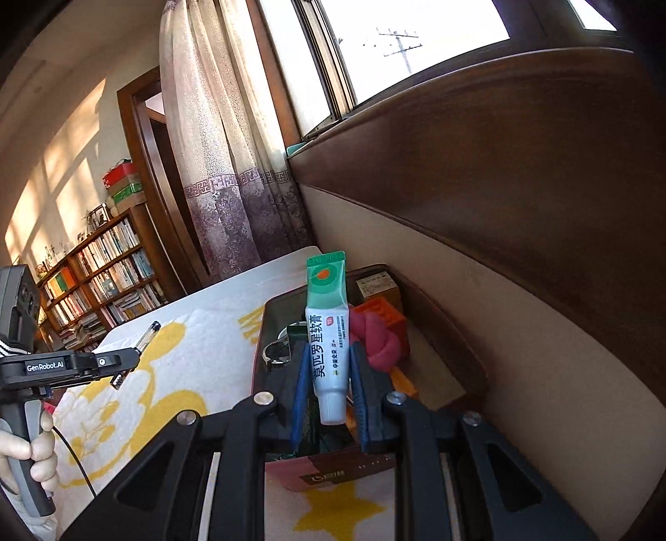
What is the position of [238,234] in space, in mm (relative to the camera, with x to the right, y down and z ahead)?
(-323, -182, 886)

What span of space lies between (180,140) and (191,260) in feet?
4.046

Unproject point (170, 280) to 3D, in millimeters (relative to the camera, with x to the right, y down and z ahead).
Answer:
(-1160, -24, 1649)

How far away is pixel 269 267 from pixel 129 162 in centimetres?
160.0

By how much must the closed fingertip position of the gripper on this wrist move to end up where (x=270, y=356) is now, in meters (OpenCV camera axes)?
(-0.055, 0.032, 0.102)

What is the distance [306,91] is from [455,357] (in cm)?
84.9

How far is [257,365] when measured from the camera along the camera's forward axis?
0.229 m

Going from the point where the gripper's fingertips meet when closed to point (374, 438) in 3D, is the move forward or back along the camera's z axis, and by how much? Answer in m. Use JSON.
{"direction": "back", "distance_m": 0.065}

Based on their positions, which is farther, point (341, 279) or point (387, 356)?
point (387, 356)

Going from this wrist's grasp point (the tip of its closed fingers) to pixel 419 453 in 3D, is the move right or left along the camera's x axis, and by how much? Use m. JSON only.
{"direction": "right", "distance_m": 0.023}

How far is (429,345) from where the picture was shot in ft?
0.859

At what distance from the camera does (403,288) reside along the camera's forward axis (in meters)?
0.307

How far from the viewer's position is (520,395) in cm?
13.0

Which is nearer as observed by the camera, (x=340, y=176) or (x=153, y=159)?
(x=340, y=176)

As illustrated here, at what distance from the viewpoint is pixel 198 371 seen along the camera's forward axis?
34.1cm

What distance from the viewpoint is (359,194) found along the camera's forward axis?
1.061 feet

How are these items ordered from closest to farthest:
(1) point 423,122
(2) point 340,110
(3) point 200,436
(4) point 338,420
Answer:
(3) point 200,436 → (4) point 338,420 → (1) point 423,122 → (2) point 340,110

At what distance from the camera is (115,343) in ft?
1.745

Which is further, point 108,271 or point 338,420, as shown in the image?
point 108,271

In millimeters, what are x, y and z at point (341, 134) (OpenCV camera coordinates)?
(19, -187, 281)

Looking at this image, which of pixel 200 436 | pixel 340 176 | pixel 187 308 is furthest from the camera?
pixel 187 308

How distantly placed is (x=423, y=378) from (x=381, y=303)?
9.3 centimetres

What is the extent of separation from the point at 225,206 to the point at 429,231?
81.4 cm

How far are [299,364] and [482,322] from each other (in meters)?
0.147

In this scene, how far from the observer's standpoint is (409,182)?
18.8 centimetres

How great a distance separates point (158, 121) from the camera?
6.008 feet

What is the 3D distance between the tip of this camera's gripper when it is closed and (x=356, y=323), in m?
0.089
